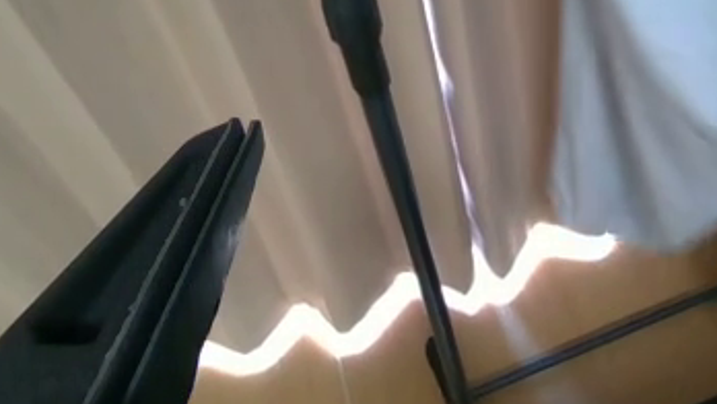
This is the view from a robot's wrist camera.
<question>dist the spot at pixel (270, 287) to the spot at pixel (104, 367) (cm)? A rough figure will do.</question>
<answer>It comes to 100 centimetres.</answer>
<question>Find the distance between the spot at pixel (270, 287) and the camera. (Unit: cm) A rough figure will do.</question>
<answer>108 centimetres.</answer>
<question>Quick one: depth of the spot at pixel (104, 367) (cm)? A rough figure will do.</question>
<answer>Looks like 10 centimetres.</answer>
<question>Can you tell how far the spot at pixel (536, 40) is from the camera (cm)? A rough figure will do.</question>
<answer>It's about 80 centimetres away.</answer>
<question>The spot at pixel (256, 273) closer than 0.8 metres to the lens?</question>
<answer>Nope.</answer>
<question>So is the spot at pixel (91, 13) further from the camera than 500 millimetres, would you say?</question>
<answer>Yep.</answer>
